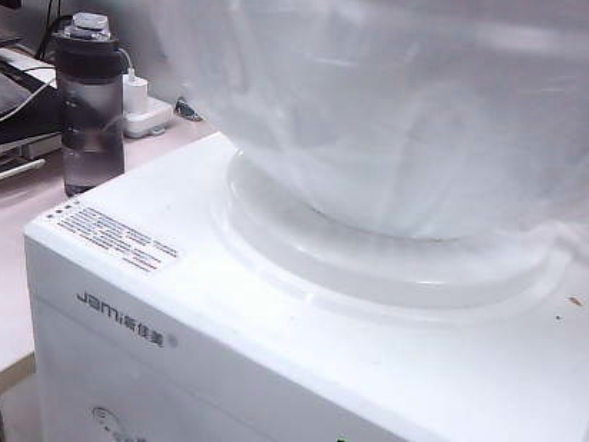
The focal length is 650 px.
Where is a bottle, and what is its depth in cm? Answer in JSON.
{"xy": [90, 67], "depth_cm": 66.6}
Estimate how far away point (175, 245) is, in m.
0.341
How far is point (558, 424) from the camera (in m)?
0.272
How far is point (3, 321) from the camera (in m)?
0.581
